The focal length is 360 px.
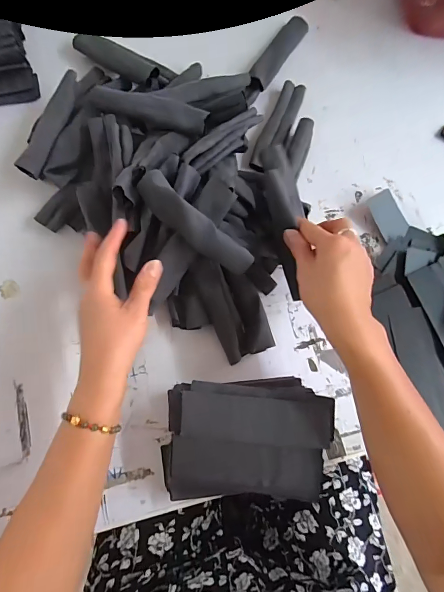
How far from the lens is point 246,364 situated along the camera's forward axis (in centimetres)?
43.5

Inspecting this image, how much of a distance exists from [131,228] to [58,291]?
0.139 metres

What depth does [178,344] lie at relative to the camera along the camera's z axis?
445 millimetres

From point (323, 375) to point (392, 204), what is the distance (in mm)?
254

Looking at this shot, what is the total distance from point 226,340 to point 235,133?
10.04 inches

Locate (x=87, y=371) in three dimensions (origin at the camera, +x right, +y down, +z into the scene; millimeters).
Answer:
(-122, 69, 325)

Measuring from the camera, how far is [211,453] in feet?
1.201

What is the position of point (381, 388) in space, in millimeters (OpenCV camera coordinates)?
(144, 83, 323)

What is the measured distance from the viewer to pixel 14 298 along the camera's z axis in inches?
18.02

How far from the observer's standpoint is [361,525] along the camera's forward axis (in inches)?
18.17

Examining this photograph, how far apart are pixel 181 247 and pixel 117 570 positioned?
381 mm

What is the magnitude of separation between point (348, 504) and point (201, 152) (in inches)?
19.10

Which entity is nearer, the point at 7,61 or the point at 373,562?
the point at 373,562

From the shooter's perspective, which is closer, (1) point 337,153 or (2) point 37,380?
(2) point 37,380

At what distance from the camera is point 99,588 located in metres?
0.415

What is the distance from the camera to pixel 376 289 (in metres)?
0.458

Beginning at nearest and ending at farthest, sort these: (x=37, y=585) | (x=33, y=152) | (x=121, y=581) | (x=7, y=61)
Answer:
(x=37, y=585) → (x=121, y=581) → (x=33, y=152) → (x=7, y=61)

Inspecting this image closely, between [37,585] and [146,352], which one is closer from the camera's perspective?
[37,585]

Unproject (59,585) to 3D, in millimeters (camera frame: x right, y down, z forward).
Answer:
(-127, 227, 280)

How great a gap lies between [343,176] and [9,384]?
51.9 centimetres

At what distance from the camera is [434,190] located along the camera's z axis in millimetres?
511

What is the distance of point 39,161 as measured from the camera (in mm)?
457

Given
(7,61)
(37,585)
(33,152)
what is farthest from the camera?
(7,61)
